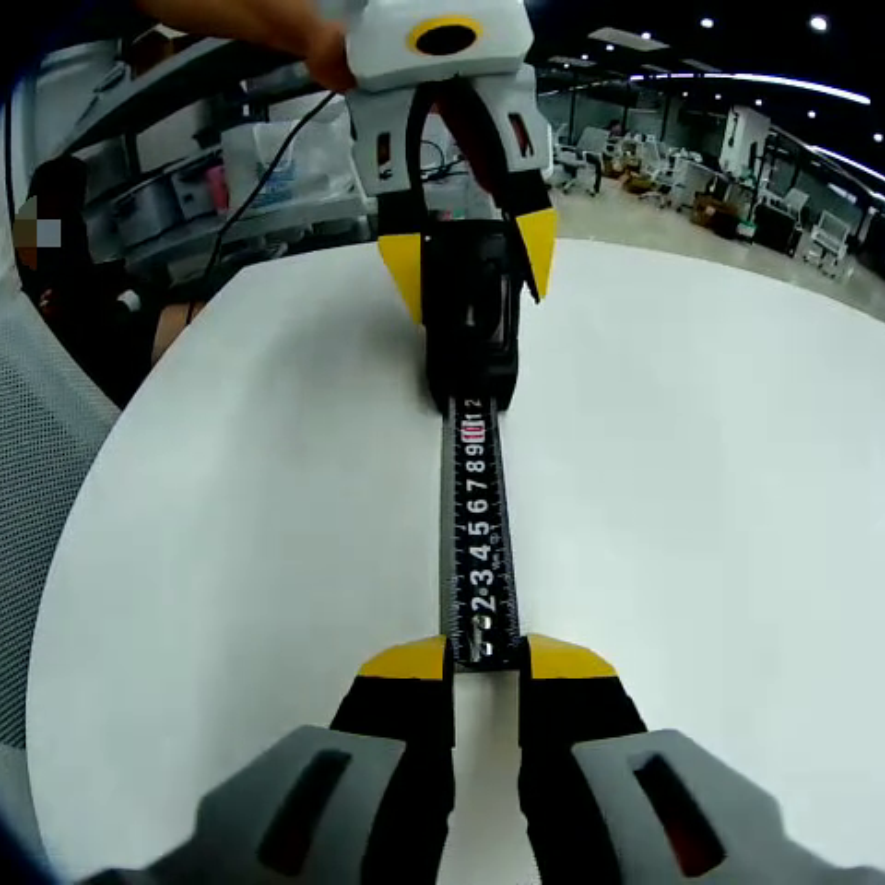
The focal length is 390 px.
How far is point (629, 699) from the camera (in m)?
0.07
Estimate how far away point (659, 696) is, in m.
0.11
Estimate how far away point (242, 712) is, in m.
0.10
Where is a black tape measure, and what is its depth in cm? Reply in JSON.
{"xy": [480, 581], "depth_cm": 13.0}
